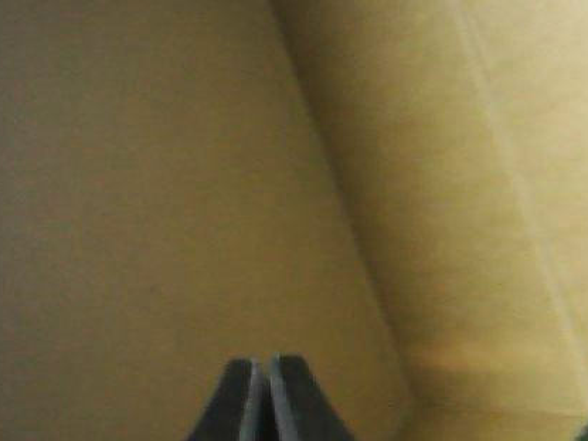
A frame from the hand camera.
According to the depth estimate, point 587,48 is 0.231 m from the camera.
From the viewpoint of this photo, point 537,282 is 0.278 m away.
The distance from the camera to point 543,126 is 0.254 m.
